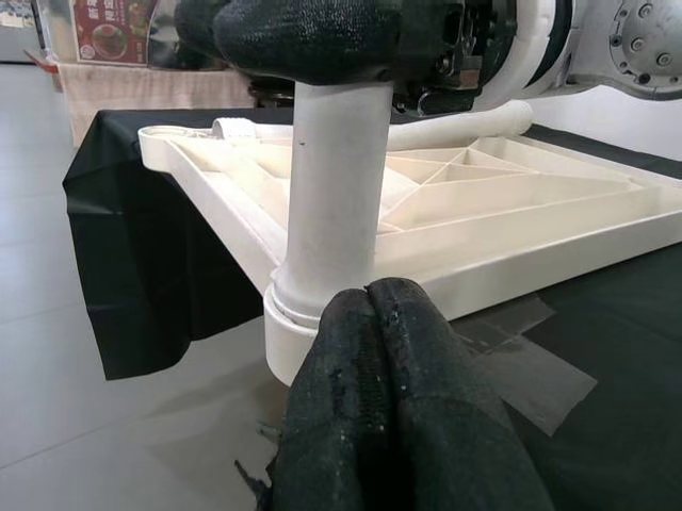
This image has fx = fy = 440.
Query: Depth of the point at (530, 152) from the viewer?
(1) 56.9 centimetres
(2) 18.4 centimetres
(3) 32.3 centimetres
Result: 1
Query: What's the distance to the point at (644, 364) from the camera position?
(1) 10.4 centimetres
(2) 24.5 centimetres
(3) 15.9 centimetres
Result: 2
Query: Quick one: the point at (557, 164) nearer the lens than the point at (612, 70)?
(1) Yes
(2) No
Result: 2
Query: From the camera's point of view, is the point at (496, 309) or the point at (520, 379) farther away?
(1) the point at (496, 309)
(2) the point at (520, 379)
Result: 1
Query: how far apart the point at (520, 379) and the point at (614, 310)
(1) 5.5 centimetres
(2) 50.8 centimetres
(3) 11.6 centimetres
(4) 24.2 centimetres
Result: 3
